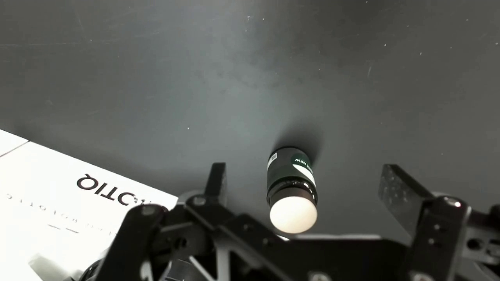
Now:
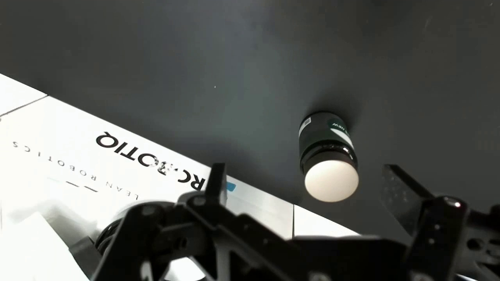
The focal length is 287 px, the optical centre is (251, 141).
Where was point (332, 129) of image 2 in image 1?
[294, 165]
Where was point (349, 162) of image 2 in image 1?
[309, 198]
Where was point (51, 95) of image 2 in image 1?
[32, 140]
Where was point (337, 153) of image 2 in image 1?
[298, 189]
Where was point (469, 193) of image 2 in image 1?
hidden
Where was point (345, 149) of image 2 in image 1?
[306, 184]
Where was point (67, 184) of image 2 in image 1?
[49, 227]
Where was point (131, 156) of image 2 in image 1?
[111, 196]
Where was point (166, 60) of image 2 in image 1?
[142, 106]
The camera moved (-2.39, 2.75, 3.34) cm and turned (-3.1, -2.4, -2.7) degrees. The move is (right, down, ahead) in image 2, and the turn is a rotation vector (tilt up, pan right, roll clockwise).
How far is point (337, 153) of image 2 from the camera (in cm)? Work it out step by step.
In image 1: (298, 189)
Lens distortion: small
Corrected for the turn = (298, 189) rotated by (3.1, 2.4, 2.7) degrees = (308, 176)
Shift in x = 308 - 337 = -29 px
Pixels from centre = 308 - 251 = 57 px
Depth = (focal length * move right - pixels from centre * move ahead) / shift = (287 * (-2.39) - 57 * 3.34) / (-29) = (-685.93 - 190.38) / (-29) = -876.31 / (-29) = 30.2 cm
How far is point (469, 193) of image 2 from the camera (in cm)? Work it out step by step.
In image 1: hidden, so can't triangulate
Depth by eye: about 41.9 cm
